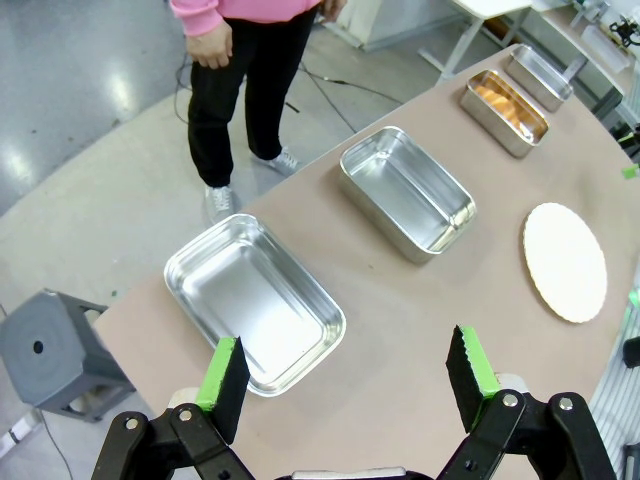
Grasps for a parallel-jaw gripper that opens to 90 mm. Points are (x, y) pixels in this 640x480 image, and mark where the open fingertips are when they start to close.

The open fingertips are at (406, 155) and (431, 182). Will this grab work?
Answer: No

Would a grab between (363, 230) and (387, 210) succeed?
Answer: Yes

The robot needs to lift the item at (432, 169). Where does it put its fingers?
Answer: [[375, 247], [390, 210]]

